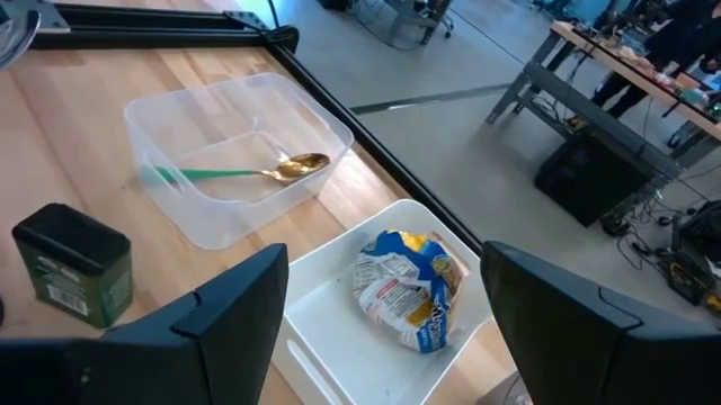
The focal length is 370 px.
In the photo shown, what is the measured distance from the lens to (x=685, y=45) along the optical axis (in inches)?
87.74

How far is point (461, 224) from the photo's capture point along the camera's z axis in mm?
500

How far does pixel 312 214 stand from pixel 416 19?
339.5 centimetres

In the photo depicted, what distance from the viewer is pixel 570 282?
0.250 feet

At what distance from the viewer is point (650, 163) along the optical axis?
2148mm

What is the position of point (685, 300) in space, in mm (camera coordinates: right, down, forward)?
(2100, 643, 2325)

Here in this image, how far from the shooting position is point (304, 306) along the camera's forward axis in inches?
13.48

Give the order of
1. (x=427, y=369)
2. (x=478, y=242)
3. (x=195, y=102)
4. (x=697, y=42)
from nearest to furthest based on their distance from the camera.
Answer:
(x=427, y=369) → (x=195, y=102) → (x=478, y=242) → (x=697, y=42)

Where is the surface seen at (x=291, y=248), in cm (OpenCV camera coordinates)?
(-7.1, 4.9, 38.5)

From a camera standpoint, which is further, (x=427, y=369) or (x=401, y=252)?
(x=427, y=369)

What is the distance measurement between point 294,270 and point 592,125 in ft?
8.563

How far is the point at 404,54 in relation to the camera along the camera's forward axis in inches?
128.74

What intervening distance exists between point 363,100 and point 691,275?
8.194ft

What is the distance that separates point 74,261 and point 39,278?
55 mm

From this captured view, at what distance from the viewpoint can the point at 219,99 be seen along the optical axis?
417mm

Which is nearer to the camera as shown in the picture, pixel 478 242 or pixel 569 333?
pixel 569 333

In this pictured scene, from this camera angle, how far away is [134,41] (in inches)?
19.45

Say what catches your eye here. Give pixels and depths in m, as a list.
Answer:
- white bin (339, 304): 0.357 m
- blue-and-white food packet (404, 286): 0.313 m
